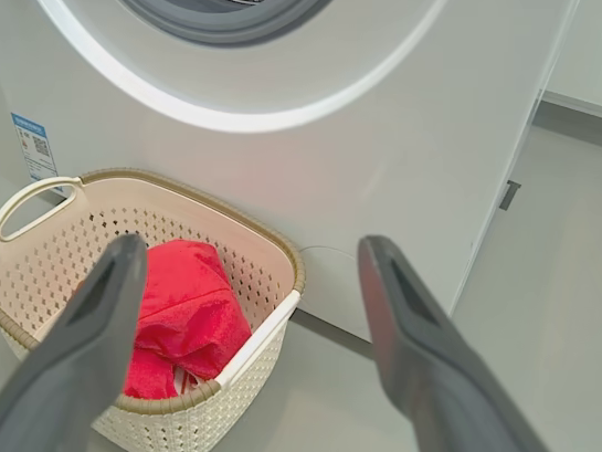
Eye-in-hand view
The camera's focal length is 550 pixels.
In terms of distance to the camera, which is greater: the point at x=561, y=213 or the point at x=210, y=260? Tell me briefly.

The point at x=561, y=213 is farther.

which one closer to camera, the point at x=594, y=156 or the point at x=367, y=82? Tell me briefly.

Closer: the point at x=367, y=82

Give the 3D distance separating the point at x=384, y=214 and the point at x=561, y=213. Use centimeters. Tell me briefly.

Roughly 49.7 centimetres in a straight line.

